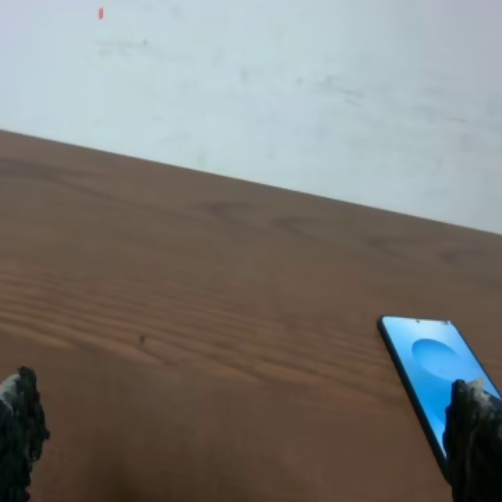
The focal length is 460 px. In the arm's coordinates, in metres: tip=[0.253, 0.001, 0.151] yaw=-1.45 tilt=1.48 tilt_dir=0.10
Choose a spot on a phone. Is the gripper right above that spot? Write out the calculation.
Phone: pixel (432, 356)
Going straight down, the gripper lands: below the image
Gap right in the image ≈ 0.183 m
Gap up in the image ≈ 0.203 m
Image right, in the arm's axes = (cos(yaw), sin(yaw)) = (cos(-1.45), sin(-1.45)) = (0.121, -0.993)
Image up, in the arm's axes = (-sin(yaw), cos(yaw)) = (0.993, 0.121)
Move = gap right × image right + gap up × image up = 0.183 × (0.121, -0.993) + 0.203 × (0.993, 0.121) = (0.224, -0.157) m
Goal = tip + move = (0.253, 0.001) + (0.224, -0.157) = (0.477, -0.156) m
Distance to move = √(0.224² + (-0.157)²) = 0.274 m
Lined up (within 0.02 m)? 0.274 ≥ 0.02, so no
